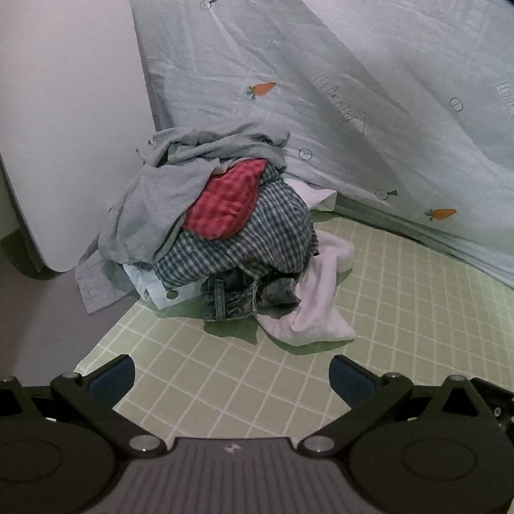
**Q: distance between the white garment at (x=315, y=301) and the grey garment at (x=153, y=190)? Report lengths in millimetres.**
296 millimeters

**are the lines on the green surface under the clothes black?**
no, the lines on the green surface are white.

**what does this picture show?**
a rumpled heap of clothes sits on a checked surface in front of a pale printed cloth, with a dark gripper in the foreground.

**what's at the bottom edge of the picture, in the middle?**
it's the ridged grey and black body of a gripper.

**How wide do my fingers need to spread to hold the red checked garment at (x=228, y=202)? Report lengths in millimetres.**
78 millimeters

**At what distance from the camera does the white rounded board at (x=62, y=119) appear? Report lengths in millimetres.**
464 millimeters

